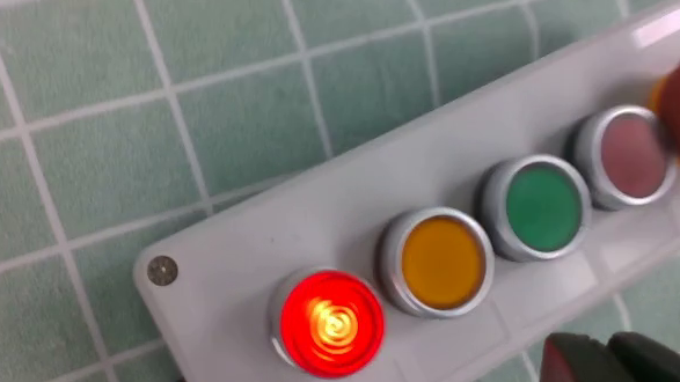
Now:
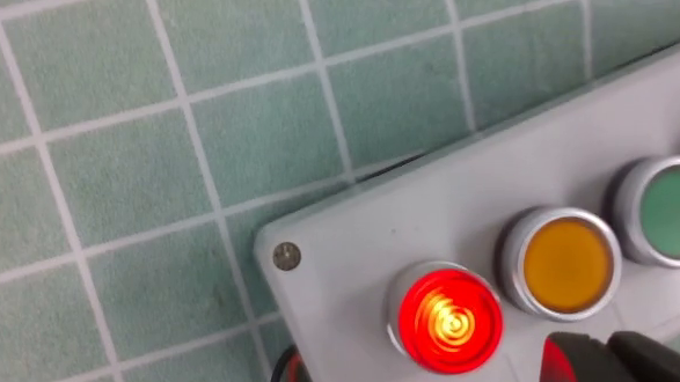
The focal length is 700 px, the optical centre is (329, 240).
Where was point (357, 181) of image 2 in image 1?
[215, 208]
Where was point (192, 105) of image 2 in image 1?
[32, 134]
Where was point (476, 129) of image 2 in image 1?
[333, 154]
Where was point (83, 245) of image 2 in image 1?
out of view
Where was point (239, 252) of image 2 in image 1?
[89, 287]
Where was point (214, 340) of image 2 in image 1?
out of view
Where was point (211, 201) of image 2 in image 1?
[55, 234]
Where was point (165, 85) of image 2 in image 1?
[1, 113]
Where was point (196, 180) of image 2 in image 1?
[38, 211]
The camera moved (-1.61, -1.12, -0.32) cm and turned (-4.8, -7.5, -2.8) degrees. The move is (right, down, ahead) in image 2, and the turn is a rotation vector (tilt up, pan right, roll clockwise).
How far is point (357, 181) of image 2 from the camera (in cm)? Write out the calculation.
Match in image 1: (215, 208)
Lens distortion: small
Without the rotation = (215, 208) rotated by (4.8, 7.5, 2.8) degrees = (310, 146)
Shift in x = 310 − 357 = -47 px
Pixels from centre = 310 − 329 = -19 px
Depth = (focal length × move right − pixels from centre × move ahead) ÷ shift = (700 × (-1.61) − (-19) × (-0.32)) ÷ (-47) = (-1127 − 6.08) ÷ (-47) = -1133.08 ÷ (-47) = 24.1 cm
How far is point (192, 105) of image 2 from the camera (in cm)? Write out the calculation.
Match in image 1: (32, 134)
Lens distortion: small
Without the rotation = (32, 134) rotated by (4.8, 7.5, 2.8) degrees = (138, 67)
Shift in x = 138 − 192 = -54 px
Pixels from centre = 138 − 329 = -191 px
Depth = (focal length × move right − pixels from centre × move ahead) ÷ shift = (700 × (-1.61) − (-191) × (-0.32)) ÷ (-54) = (-1127 − 61.12) ÷ (-54) = -1188.12 ÷ (-54) = 22.0 cm
